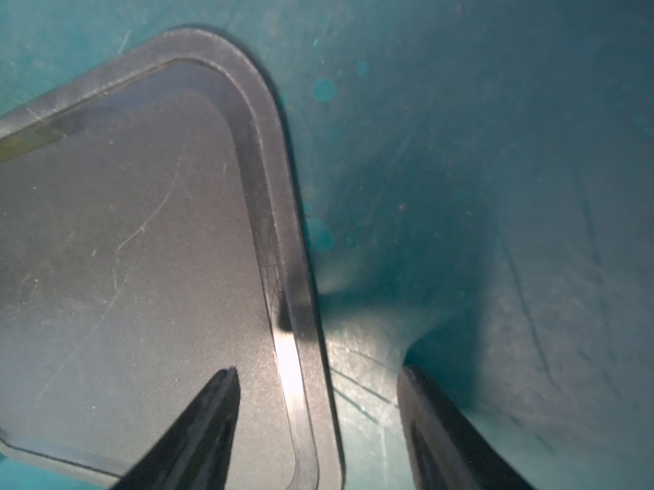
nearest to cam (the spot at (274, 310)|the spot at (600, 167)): The spot at (600, 167)
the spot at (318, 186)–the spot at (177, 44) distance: 0.073 m
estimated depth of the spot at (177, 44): 0.097 m
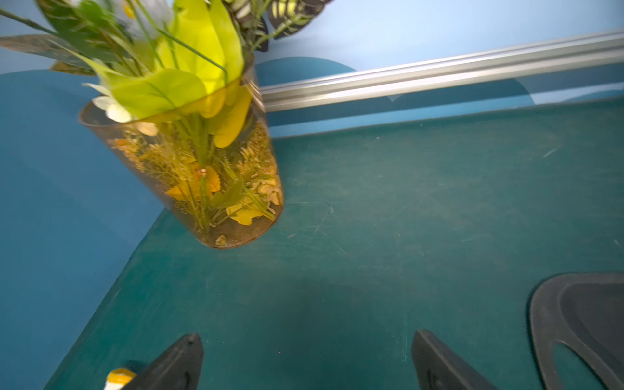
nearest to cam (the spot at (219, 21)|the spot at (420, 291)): The spot at (219, 21)
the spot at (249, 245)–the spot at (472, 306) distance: 0.225 m
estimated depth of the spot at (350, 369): 0.171 m
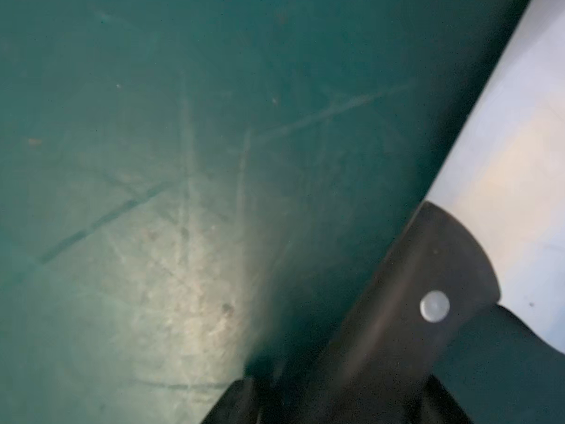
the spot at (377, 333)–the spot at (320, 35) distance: 0.075 m
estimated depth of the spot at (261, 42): 0.091 m
